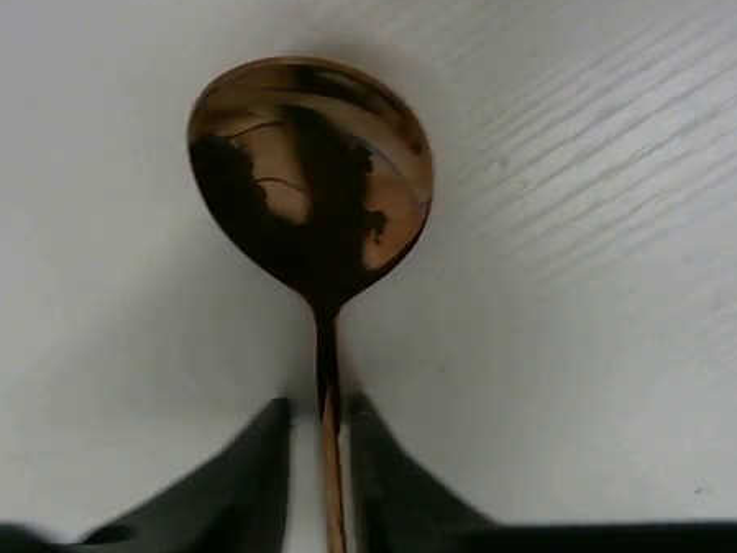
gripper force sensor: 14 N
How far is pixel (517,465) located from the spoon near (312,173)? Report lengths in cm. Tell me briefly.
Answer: Best guess: 9.2 centimetres.
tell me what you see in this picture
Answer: a shiny copper-coloured spoon on a pale surface with a grain-like texture, with its handle between two dark gripper fingers.
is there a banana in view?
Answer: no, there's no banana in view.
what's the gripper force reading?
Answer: 14 N
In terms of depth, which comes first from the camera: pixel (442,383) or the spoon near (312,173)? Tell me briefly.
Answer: The spoon near (312,173) is closer to the camera.
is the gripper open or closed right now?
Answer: it looks nearly closed, with just a narrow gap around the handle.
